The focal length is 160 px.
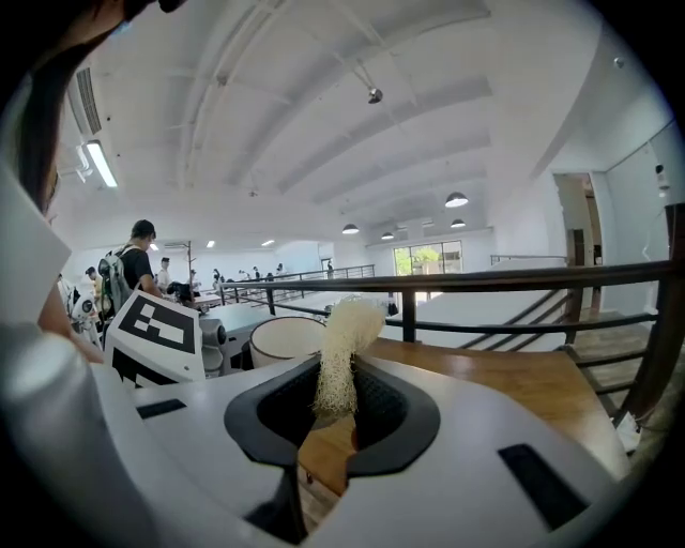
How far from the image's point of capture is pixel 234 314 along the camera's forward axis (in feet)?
4.777

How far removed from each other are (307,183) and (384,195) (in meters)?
2.405

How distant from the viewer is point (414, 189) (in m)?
4.315

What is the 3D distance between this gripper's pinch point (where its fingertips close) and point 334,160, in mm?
4243

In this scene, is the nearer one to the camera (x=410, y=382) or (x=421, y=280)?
(x=410, y=382)

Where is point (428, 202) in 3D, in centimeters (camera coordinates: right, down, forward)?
(299.8, -244.0, 472.8)

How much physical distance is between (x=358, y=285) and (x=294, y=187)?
14.233 ft

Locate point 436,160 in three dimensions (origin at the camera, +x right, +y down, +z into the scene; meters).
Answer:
(2.388, -2.843, 3.117)

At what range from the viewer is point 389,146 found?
9.596ft

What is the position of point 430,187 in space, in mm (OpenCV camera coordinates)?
(2766, -2649, 4134)

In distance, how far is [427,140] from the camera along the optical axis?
2.633 metres

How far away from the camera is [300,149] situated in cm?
287.4

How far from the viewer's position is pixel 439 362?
48.7 centimetres

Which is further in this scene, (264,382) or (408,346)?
(408,346)

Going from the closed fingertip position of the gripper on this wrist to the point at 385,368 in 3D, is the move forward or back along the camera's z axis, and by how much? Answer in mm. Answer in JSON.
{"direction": "back", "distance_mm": 26}

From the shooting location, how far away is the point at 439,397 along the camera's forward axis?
0.053 metres

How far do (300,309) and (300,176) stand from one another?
3.750m

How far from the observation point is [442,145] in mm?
2651

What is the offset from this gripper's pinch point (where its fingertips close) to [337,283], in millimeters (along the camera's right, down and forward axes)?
(2, -10, 889)

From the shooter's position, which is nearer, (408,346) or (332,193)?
(408,346)

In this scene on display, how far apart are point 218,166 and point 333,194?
3.139m

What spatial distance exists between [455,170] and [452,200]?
1356mm

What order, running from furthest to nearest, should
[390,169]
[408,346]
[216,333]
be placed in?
[390,169]
[408,346]
[216,333]

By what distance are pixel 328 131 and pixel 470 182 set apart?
4.124 meters

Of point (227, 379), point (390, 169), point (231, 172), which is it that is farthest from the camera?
point (390, 169)

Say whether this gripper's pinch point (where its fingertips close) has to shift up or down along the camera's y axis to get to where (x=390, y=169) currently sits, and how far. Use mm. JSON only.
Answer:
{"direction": "up", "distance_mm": 2809}

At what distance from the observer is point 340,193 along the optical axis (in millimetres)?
4503
